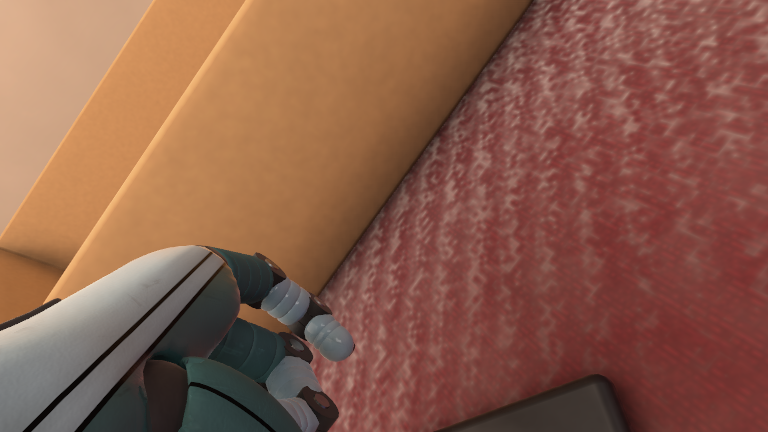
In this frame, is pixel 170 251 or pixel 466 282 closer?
pixel 170 251

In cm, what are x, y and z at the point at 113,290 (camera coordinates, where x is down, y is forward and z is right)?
(1.3, 8.4, -4.7)

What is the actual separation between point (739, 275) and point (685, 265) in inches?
0.62

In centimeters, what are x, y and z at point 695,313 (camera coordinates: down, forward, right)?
(3.2, 16.0, 10.3)

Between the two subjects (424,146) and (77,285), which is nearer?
(77,285)

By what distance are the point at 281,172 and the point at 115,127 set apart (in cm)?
36.9

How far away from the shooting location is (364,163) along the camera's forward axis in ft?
0.906

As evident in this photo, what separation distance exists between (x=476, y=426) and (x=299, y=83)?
17.4 centimetres

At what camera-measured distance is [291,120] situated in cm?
24.6

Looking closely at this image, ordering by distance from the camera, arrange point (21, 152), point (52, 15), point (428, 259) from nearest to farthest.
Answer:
1. point (428, 259)
2. point (52, 15)
3. point (21, 152)

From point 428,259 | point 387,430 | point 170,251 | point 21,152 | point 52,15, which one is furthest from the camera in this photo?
point 21,152

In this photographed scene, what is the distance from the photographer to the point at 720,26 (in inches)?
7.79

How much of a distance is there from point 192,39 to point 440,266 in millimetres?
426

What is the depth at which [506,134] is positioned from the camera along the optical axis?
25.4cm

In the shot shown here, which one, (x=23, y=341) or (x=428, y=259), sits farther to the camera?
(x=428, y=259)

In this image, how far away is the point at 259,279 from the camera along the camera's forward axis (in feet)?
0.460

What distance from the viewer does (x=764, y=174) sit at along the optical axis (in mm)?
163

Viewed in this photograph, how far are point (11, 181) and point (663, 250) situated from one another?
1.178 meters

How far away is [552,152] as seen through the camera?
22.9 centimetres

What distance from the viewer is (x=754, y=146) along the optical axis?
0.556ft

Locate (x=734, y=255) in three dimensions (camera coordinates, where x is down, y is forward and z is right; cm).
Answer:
(1.3, 15.9, 11.5)

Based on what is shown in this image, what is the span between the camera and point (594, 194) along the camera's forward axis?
0.204m
